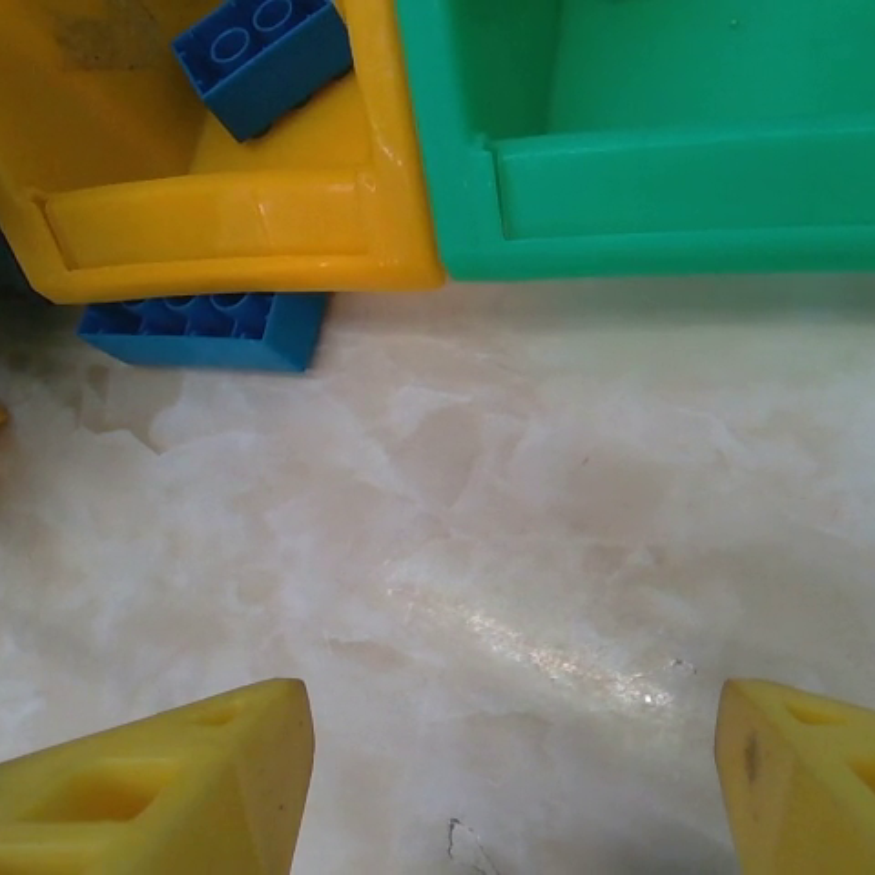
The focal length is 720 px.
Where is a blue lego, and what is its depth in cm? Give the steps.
Location: (203, 329)
Endpoints: (79, 333), (319, 333)
Size in pixels = 319 - 79 = 240 px
True size ≈ 6.8 cm
Distance from the camera = focal length × true size / size in pixels = 720 × 6.8 / 240 = 20.4 cm
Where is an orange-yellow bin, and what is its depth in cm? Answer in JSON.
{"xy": [221, 219], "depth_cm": 17.1}
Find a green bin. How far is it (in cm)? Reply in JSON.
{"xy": [748, 174], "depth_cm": 13.4}
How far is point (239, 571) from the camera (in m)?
0.187
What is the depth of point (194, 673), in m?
0.181
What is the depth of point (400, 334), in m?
0.196
